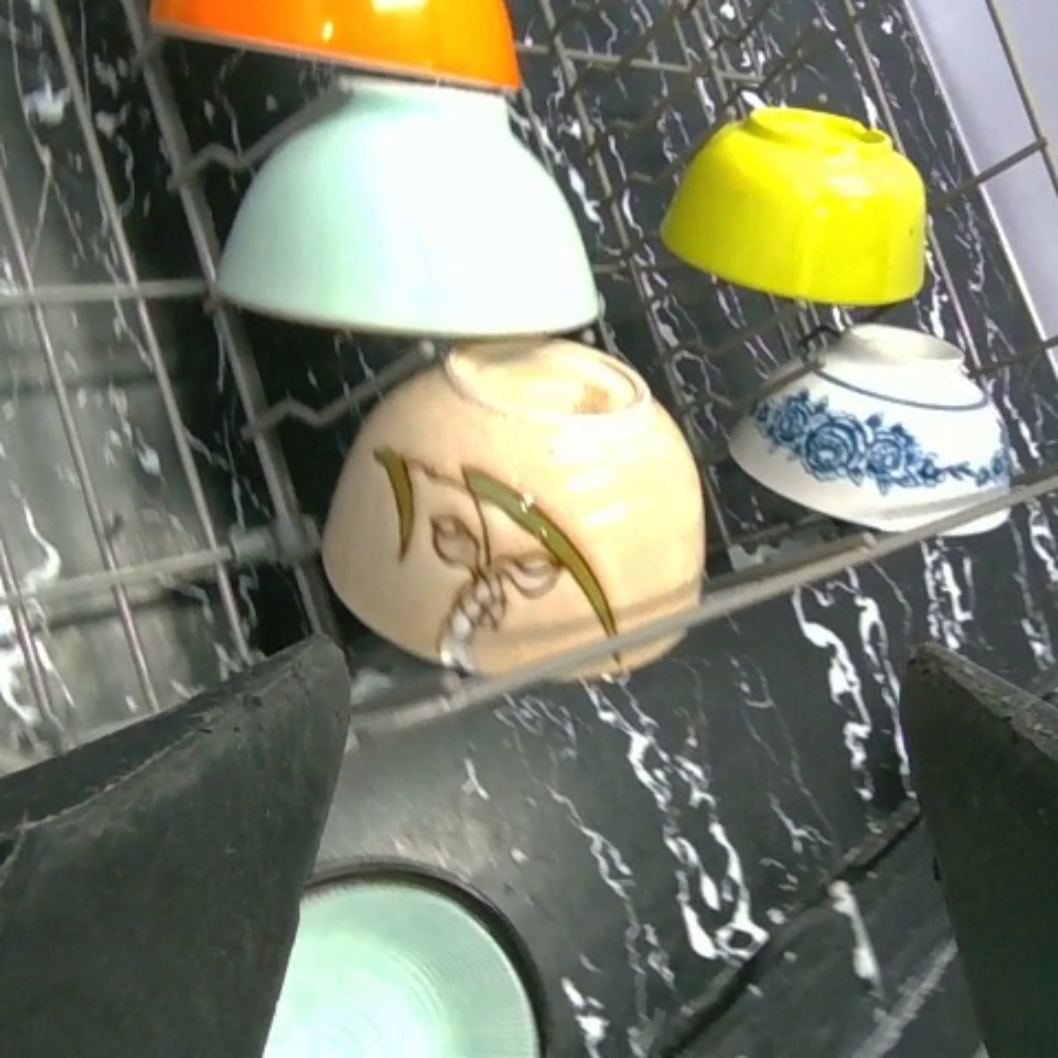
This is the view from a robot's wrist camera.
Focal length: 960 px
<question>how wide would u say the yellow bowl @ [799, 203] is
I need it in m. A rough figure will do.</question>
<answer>approximately 0.10 m</answer>
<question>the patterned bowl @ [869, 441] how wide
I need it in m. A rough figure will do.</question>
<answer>approximately 0.08 m</answer>
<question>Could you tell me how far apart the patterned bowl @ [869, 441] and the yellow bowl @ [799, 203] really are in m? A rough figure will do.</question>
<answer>approximately 0.09 m</answer>
